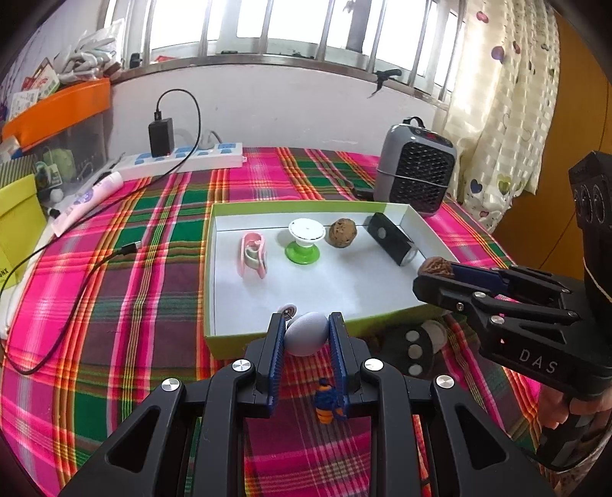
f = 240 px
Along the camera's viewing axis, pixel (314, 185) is 35.8 cm out.
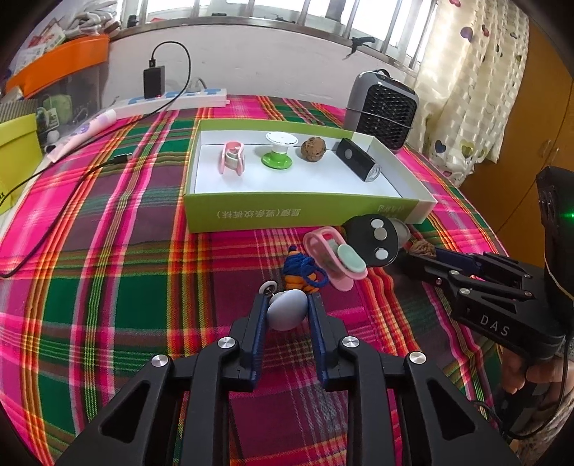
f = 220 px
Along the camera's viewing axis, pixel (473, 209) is 31.0 cm out.
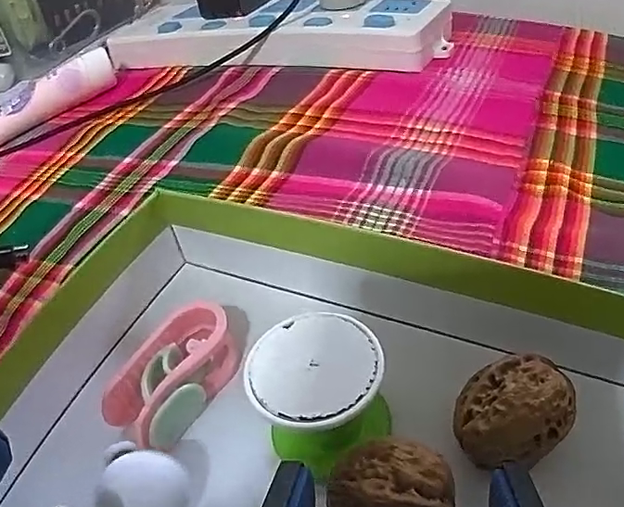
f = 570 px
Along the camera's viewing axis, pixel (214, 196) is 25.3 cm out.
